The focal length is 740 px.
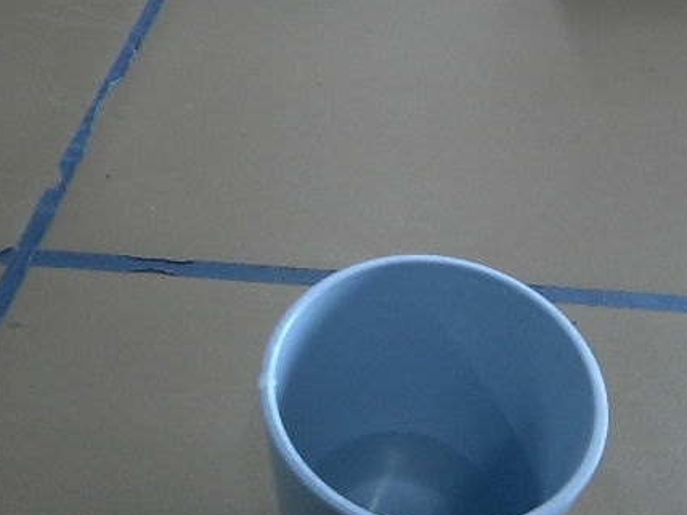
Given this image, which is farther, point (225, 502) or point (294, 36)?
point (294, 36)

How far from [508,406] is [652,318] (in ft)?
0.486

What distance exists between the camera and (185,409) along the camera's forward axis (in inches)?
11.13

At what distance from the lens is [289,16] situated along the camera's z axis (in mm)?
495

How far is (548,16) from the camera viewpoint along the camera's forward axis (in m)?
0.519

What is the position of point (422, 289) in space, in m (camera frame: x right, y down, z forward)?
(0.022, 0.009, 0.201)

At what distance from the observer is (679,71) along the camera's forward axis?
1.572 ft

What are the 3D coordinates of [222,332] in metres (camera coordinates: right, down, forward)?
(-0.050, 0.031, 0.309)

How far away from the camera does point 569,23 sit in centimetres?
51.5

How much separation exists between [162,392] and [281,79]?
8.77 inches

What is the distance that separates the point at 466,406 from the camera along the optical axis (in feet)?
0.736

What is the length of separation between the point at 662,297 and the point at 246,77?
0.262m

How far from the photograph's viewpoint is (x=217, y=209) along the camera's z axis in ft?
1.186

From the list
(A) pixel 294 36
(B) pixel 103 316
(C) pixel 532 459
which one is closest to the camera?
(C) pixel 532 459

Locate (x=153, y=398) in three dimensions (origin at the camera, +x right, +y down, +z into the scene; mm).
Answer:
(-71, 53, 285)

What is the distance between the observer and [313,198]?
37.1cm

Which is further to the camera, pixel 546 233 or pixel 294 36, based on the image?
pixel 294 36

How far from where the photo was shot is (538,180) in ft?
1.283

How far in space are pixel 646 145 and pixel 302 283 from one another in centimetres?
22.5

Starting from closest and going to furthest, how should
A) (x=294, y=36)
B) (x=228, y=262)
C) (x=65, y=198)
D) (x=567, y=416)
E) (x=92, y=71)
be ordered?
(x=567, y=416)
(x=228, y=262)
(x=65, y=198)
(x=92, y=71)
(x=294, y=36)

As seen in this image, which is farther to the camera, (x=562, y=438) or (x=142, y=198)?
(x=142, y=198)

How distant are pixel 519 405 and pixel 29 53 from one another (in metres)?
0.371

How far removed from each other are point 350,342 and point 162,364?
0.381 ft
